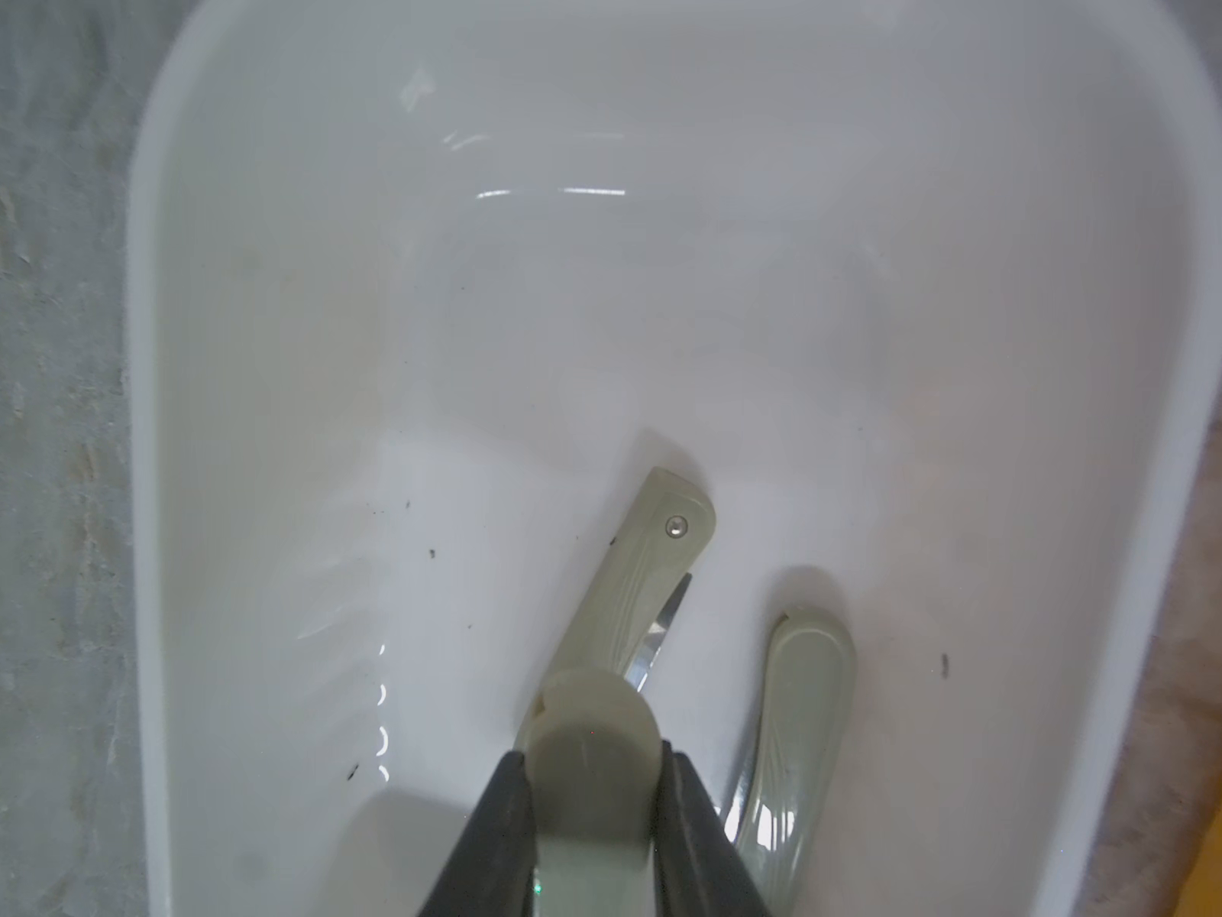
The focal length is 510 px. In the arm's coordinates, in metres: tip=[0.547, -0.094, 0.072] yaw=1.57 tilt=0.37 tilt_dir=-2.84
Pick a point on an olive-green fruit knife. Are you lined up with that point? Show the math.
Olive-green fruit knife: pixel (589, 755)
Spot straight below the gripper: (604, 770)
Error right in the picture ≈ -0.001 m
Error up in the picture ≈ 0.011 m
Picture right, in the arm's axes = (cos(yaw), sin(yaw)) = (cos(1.57), sin(1.57)) = (0.001, 1.000)
Picture up, in the arm's axes = (-sin(yaw), cos(yaw)) = (-1.000, 0.001)
Move = error right × picture right + error up × picture up = -0.001 × (0.001, 1.000) + 0.011 × (-1.000, 0.001) = (-0.011, -0.001) m
New position = tip + move = (0.547, -0.094) + (-0.011, -0.001) = (0.536, -0.095) m
Distance to move = √((-0.011)² + (-0.001)²) = 0.011 m
Lined up (within 0.02 m)? 0.011 < 0.02, so yes
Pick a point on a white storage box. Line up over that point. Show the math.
White storage box: pixel (149, 477)
Spot straight below the gripper: (604, 770)
Error right in the picture ≈ -0.081 m
Error up in the picture ≈ 0.051 m
Picture right, in the arm's axes = (cos(yaw), sin(yaw)) = (cos(1.57), sin(1.57)) = (0.001, 1.000)
Picture up, in the arm's axes = (-sin(yaw), cos(yaw)) = (-1.000, 0.001)
Move = error right × picture right + error up × picture up = -0.081 × (0.001, 1.000) + 0.051 × (-1.000, 0.001) = (-0.051, -0.081) m
New position = tip + move = (0.547, -0.094) + (-0.051, -0.081) = (0.496, -0.175) m
Distance to move = √((-0.051)² + (-0.081)²) = 0.096 m
Lined up to begin with (within 0.02 m)? 0.096 ≥ 0.02, so no
